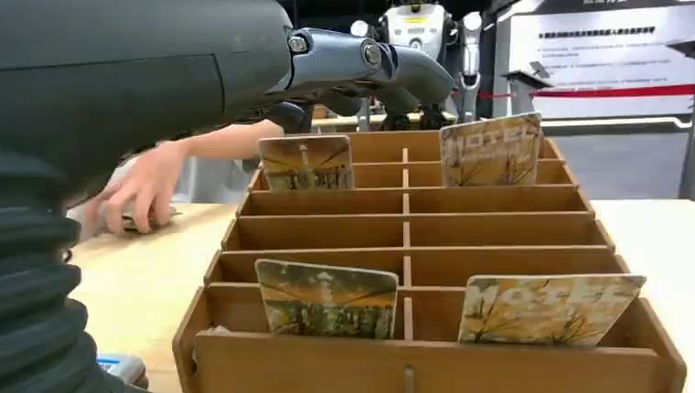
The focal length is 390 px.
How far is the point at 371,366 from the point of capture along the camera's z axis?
151 millimetres

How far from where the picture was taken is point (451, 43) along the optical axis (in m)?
1.62

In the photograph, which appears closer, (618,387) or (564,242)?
(618,387)

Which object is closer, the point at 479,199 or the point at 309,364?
the point at 309,364

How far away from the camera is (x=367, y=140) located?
26.9cm

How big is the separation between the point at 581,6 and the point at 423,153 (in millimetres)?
4092

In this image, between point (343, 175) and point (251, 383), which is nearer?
point (251, 383)

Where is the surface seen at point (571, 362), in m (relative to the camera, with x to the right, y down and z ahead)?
(0.081, 0.060, 0.139)

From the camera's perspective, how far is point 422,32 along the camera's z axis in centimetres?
157.7

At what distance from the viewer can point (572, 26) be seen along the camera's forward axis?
3474mm

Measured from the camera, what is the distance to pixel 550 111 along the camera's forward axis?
3641 mm

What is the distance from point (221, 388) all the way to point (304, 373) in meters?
0.04

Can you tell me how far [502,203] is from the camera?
21.9cm

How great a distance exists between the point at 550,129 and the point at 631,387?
399.3cm

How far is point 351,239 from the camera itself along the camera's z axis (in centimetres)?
21.5

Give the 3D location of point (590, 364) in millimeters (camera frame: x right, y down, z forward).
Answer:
(88, 61, 138)

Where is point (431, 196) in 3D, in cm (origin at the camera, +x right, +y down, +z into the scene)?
(4.8, 0.0, 22.3)

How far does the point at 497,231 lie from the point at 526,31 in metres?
4.06

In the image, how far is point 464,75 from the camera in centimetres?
163.8

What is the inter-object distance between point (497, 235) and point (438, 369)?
0.274 ft

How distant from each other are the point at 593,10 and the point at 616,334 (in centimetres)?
417.6
